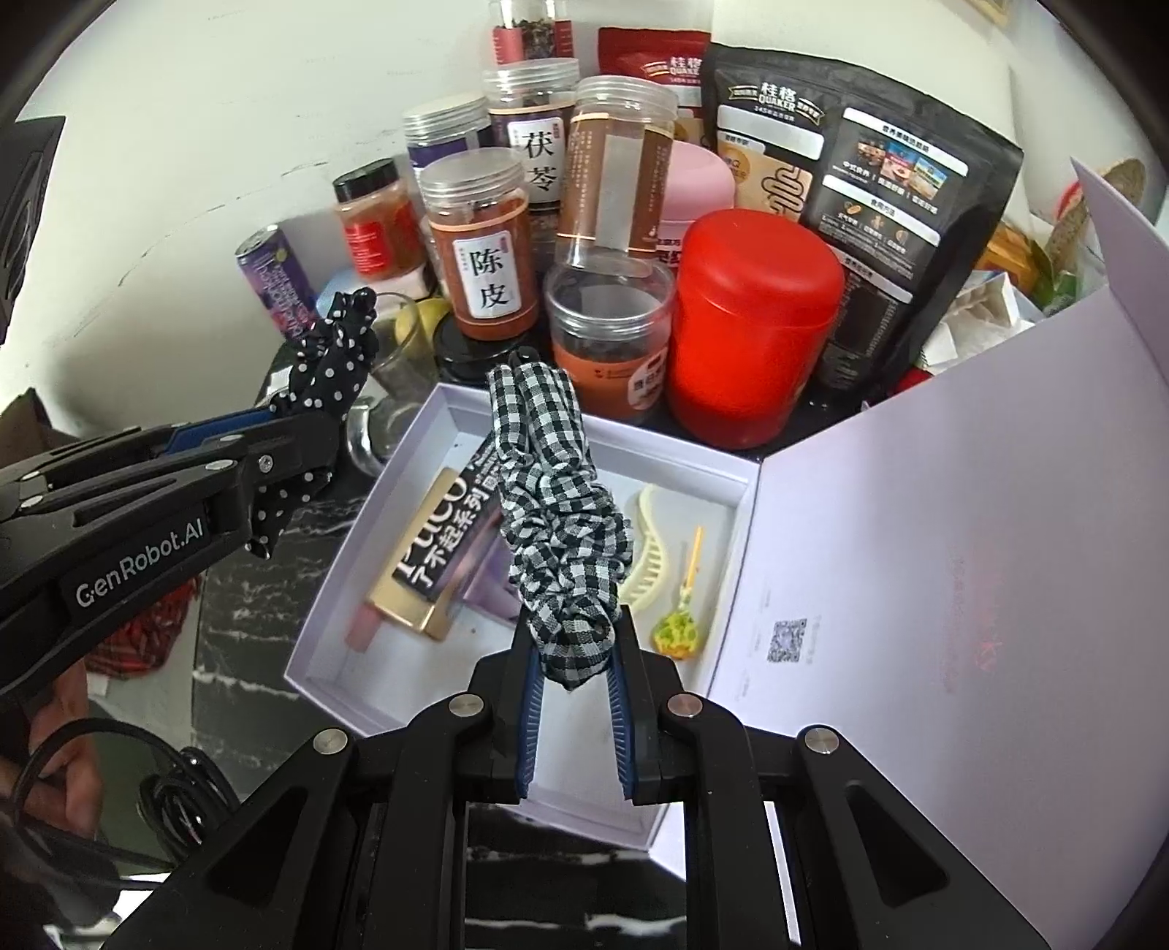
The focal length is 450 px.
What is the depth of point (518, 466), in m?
0.12
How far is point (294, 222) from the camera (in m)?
0.33
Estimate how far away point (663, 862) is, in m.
0.15
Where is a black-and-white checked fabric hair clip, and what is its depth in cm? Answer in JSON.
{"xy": [566, 532], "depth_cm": 11.2}
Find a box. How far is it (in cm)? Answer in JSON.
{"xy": [947, 582], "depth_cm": 10.8}
